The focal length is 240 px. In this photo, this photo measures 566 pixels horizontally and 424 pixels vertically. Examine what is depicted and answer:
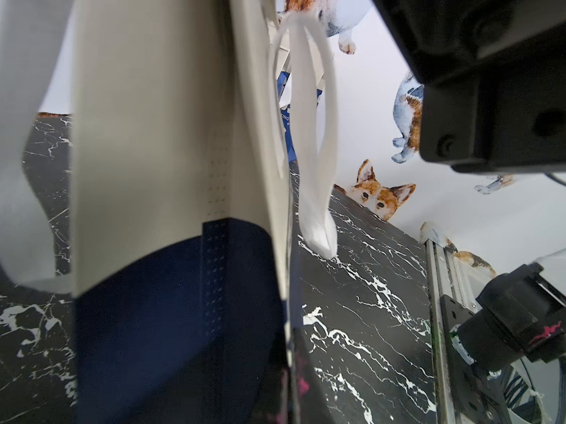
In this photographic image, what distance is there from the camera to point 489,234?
55.5cm

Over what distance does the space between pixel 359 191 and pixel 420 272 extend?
0.256 m

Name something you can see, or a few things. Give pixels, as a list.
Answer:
- cream-and-navy wall (160, 184)

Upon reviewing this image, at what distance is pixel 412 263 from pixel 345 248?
0.574 ft

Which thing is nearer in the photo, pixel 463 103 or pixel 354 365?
pixel 463 103

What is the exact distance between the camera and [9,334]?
19.1cm

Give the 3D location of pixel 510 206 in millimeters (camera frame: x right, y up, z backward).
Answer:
(515, 13, -516)

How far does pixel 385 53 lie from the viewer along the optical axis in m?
0.530

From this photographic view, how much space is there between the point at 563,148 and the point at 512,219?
2.134 feet

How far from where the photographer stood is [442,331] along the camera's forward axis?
380 mm

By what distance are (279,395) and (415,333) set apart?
1.257 feet

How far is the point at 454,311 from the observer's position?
1.373 feet

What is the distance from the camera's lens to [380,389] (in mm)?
274

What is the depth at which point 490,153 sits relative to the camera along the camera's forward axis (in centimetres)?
7.1

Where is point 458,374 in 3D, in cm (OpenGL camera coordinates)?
(24.0, -20.7, -31.9)

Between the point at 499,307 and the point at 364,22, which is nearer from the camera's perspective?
the point at 499,307

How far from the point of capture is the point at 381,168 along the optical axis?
0.618 metres
